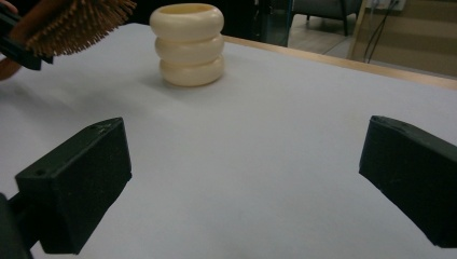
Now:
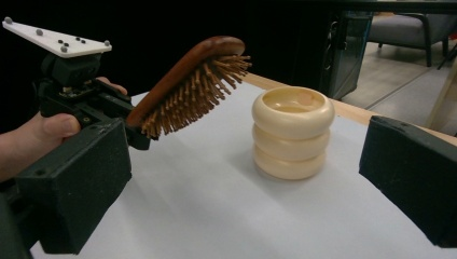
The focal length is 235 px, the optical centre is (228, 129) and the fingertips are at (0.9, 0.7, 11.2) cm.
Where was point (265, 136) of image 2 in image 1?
[166, 45]
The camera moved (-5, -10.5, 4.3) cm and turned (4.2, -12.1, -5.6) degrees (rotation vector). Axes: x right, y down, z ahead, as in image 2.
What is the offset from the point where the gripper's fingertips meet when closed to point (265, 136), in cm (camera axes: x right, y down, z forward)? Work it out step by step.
Same point in image 1: (166, 45)
Lens distortion: small
With the camera's turn undone = (166, 45) rotated by (-4.2, 12.1, 5.6) degrees = (225, 63)
Shift in y = 63 - 136 = -73 px
Pixels from centre = 63 - 129 = -66 px
Depth = (focal length * move down - pixels from centre * move ahead) / shift = (235 * (-10.5) - (-66) * 4.3) / (-73) = (-2467.5 - (-283.8)) / (-73) = -2183.7 / (-73) = 29.9 cm
Right of the camera = (x - centre x) * depth / focal length = (265 - 228) * 29.9 / 235 = 4.7 cm
Down from the camera = (y - centre y) * depth / focal length = (136 - 129) * 29.9 / 235 = 0.9 cm
From the fingertips = (right, down, depth) - fingertips = (4.7, 0.9, 29.9) - (0.9, 0.7, 11.2) = (3.8, 0.2, 18.7) cm
Would the fingertips close on that exact spot? no
